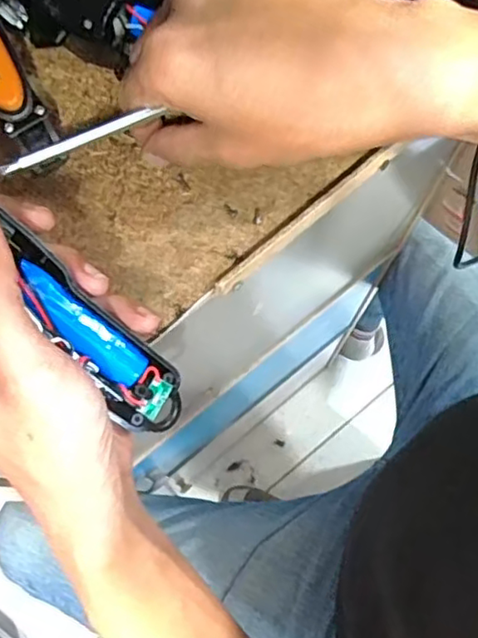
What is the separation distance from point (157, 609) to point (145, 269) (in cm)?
16.6

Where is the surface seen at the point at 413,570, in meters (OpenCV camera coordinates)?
(0.089, 0.128, 0.321)

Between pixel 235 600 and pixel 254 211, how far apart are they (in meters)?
0.367

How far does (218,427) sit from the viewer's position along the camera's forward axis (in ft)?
2.876

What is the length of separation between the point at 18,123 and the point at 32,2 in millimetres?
69

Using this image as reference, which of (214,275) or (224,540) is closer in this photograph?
(214,275)

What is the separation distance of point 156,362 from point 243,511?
38.4cm

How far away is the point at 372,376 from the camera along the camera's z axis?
1185 mm

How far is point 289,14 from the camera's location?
250mm

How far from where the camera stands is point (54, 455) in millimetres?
244

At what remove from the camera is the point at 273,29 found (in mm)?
249

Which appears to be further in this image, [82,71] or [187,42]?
[82,71]

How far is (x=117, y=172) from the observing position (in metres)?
0.350

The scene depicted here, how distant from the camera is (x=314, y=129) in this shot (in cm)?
25.7

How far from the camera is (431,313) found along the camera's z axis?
0.634 metres

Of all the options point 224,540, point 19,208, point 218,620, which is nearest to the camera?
point 19,208

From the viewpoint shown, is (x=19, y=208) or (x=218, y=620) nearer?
(x=19, y=208)

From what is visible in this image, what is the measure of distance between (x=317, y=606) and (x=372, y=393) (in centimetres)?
68.0

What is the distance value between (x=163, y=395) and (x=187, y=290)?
0.217 ft

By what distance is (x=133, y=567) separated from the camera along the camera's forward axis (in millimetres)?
275

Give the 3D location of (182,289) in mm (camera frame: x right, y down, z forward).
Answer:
(-29, -15, 330)

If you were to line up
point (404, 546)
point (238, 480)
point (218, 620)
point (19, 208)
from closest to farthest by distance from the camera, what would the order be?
point (19, 208) → point (218, 620) → point (404, 546) → point (238, 480)

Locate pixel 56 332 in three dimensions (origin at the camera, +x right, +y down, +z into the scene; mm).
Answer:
(-78, 6, 270)
